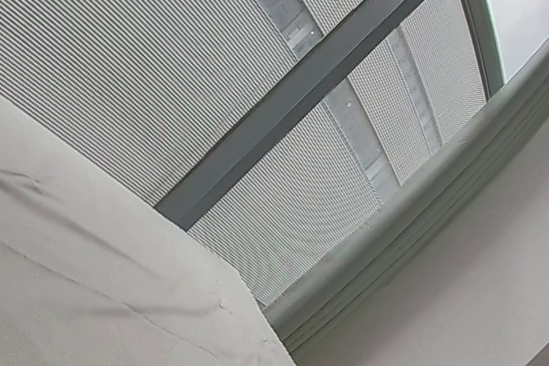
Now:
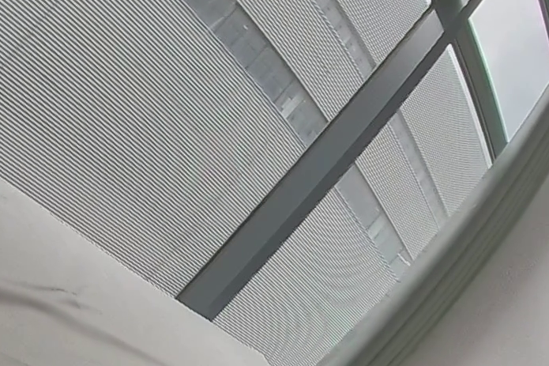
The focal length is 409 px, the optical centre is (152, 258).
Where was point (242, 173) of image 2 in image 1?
[225, 85]
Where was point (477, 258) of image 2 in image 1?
[463, 195]
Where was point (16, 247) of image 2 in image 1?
out of view
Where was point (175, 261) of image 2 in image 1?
[154, 170]
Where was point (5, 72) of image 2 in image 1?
out of view
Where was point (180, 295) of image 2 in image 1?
[157, 204]
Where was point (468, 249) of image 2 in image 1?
[453, 185]
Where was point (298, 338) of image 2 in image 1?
[276, 256]
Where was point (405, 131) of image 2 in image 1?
[397, 57]
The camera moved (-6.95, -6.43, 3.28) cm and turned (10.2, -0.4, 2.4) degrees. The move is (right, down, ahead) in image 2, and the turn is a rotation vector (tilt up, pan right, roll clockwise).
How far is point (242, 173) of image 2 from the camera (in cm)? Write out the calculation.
Match in image 1: (225, 85)
Lens distortion: too large to triangulate
Estimated depth ≈ 139.2 cm
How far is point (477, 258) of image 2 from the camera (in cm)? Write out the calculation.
Match in image 1: (463, 195)
Lens distortion: too large to triangulate
Estimated depth ≈ 169.1 cm
